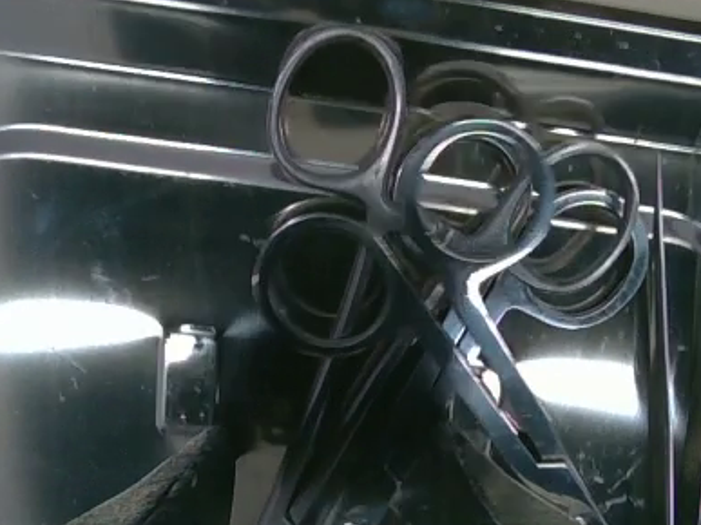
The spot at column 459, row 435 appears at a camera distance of 5.1 in.
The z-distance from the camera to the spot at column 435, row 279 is 5.3 in.
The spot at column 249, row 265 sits 5.5 in from the camera.
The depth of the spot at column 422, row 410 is 5.5 in.
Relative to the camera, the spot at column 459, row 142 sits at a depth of 5.3 in.
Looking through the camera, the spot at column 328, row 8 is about 5.0 in away.
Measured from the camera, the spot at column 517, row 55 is 5.1 in away.
